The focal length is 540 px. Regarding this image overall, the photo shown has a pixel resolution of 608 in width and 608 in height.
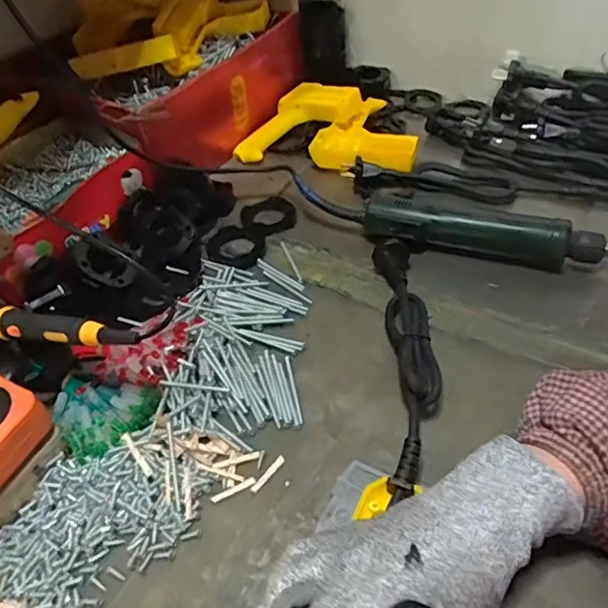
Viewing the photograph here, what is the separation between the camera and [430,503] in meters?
0.29

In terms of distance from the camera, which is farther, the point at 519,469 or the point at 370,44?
the point at 370,44

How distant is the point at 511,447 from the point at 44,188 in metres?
0.51

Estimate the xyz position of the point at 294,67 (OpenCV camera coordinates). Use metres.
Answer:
(-0.014, -0.322, 0.730)

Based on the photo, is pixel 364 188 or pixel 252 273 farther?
pixel 364 188

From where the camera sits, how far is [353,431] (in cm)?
39.3

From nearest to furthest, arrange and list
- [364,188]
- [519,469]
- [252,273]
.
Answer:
[519,469], [252,273], [364,188]

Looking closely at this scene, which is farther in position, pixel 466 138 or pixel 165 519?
pixel 466 138

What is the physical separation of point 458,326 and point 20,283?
1.247 ft

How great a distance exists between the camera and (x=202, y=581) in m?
0.33

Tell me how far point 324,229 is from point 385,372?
0.642ft

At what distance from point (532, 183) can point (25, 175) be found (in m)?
0.54

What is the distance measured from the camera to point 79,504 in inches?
14.42

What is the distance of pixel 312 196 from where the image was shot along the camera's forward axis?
541 mm

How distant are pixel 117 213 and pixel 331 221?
0.22 metres

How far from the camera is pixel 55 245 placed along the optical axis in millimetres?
481

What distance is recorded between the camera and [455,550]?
10.20 inches

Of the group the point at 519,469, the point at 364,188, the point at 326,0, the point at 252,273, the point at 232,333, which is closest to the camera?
the point at 519,469

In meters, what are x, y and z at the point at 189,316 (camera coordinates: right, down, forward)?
(-0.098, 0.011, 0.460)

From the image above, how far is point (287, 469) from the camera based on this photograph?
0.38m

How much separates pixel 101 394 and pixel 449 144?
0.49 metres

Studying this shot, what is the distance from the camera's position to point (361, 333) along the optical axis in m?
0.46

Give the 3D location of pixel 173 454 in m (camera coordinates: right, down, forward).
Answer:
(-0.092, 0.107, 0.381)
